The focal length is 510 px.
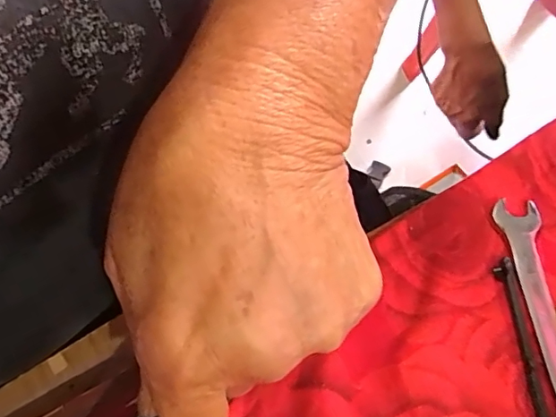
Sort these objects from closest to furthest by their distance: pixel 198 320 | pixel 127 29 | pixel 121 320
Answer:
pixel 198 320
pixel 127 29
pixel 121 320

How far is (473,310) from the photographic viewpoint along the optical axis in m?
0.24

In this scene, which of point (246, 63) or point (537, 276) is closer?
point (246, 63)

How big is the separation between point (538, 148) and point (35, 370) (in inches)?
11.03

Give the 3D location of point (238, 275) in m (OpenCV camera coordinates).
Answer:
(-0.011, 0.018, 0.139)

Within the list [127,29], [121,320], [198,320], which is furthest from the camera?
[121,320]

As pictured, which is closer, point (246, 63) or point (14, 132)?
point (246, 63)

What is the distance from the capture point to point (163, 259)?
14.0cm

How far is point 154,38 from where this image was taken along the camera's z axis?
0.19 meters

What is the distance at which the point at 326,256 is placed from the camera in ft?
0.50

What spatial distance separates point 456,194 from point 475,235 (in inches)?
0.91

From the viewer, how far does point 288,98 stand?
14.5 centimetres

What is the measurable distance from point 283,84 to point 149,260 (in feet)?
0.20

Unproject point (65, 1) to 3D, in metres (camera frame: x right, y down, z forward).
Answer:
(-0.068, -0.067, 0.166)

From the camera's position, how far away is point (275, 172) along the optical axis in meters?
0.14

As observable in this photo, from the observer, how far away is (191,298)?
0.14 metres

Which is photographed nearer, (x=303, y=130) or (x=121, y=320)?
(x=303, y=130)

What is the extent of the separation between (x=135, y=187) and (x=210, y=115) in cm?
3.1

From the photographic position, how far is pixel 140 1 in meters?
0.18

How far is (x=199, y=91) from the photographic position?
0.471ft

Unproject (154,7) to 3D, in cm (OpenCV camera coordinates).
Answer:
(-4.5, -7.2, 18.6)

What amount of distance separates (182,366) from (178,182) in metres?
0.05
